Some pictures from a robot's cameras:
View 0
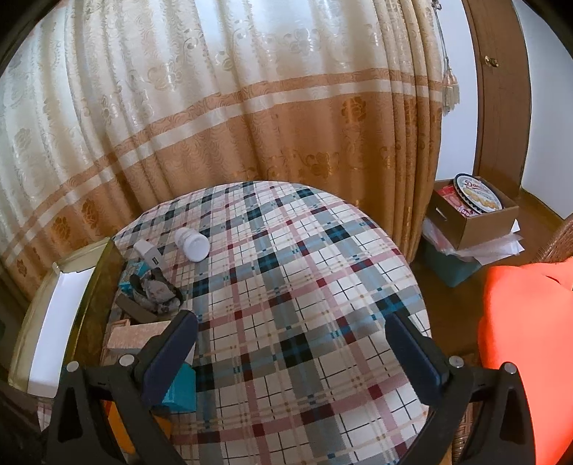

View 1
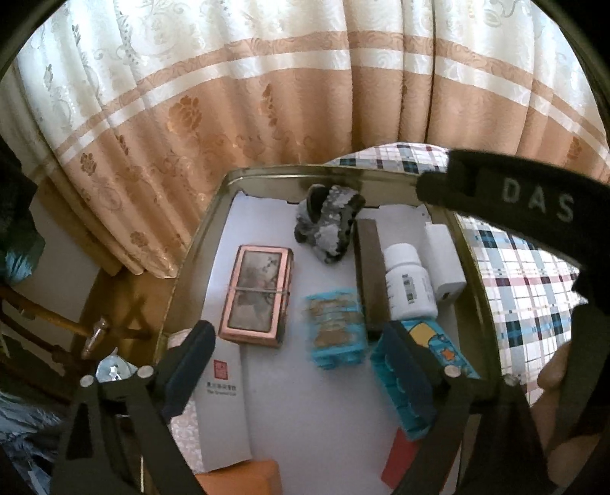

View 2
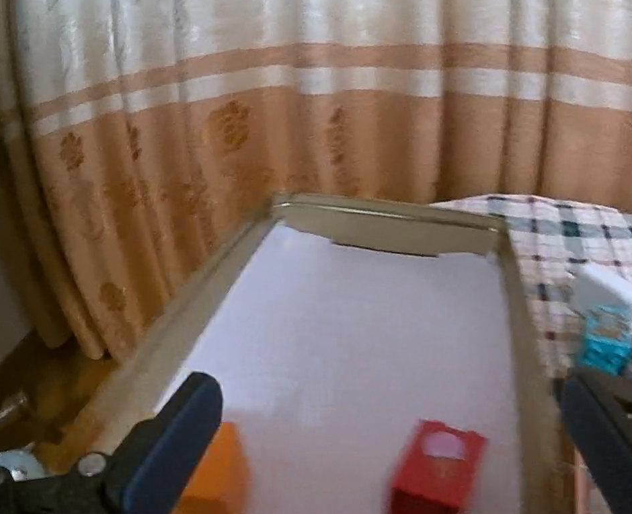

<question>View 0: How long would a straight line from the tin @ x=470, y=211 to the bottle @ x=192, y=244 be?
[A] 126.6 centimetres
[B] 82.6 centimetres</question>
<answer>B</answer>
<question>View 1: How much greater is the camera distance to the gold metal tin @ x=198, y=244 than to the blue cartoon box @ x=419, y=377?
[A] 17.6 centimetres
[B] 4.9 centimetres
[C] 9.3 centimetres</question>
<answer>C</answer>
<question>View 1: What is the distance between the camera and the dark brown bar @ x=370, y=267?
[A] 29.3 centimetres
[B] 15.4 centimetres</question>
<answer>B</answer>
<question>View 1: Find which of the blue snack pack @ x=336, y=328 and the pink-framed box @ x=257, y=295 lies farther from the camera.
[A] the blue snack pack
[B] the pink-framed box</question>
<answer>B</answer>
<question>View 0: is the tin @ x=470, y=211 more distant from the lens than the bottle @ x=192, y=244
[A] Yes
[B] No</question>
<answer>A</answer>
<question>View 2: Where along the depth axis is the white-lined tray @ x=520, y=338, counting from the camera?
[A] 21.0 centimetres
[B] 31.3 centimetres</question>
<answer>A</answer>
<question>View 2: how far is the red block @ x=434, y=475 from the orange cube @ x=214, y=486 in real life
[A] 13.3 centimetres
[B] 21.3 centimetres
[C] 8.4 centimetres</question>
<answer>C</answer>
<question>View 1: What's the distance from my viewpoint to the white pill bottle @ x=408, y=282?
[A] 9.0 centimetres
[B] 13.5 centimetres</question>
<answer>B</answer>
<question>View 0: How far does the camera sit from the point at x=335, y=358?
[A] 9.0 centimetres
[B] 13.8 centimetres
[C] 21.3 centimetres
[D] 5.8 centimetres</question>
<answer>B</answer>
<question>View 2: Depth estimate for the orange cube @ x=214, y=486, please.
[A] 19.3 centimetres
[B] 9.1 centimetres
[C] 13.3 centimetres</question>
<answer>C</answer>
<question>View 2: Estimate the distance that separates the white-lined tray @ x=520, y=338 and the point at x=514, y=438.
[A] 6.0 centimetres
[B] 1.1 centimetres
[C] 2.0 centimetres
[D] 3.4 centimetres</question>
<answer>A</answer>
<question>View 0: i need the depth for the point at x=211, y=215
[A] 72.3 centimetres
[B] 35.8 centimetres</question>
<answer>B</answer>
